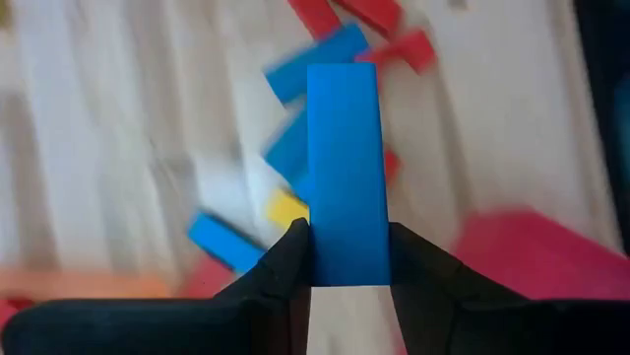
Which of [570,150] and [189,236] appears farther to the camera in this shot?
[570,150]

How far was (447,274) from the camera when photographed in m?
0.067

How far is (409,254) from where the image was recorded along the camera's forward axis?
0.077 meters

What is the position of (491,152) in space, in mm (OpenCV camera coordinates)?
(157, -25, 287)

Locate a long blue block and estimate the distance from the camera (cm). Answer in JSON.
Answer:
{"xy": [346, 173], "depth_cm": 10.1}

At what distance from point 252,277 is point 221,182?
225mm

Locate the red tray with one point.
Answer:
[536,250]

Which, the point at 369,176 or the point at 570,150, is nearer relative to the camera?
the point at 369,176

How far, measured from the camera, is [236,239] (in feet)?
0.865

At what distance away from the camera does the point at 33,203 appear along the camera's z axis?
0.897 ft

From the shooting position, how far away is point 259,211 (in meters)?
0.280

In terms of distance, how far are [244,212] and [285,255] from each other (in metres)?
0.211

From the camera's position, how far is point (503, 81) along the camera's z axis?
11.33 inches

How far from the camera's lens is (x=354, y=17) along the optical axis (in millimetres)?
283

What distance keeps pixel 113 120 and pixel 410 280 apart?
294 millimetres

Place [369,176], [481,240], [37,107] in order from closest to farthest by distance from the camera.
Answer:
[369,176], [481,240], [37,107]

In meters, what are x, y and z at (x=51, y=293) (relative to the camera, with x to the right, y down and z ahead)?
(-0.231, 0.098, 0.273)

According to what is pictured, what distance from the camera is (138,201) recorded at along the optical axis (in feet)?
0.908

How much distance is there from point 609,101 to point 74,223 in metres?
0.493
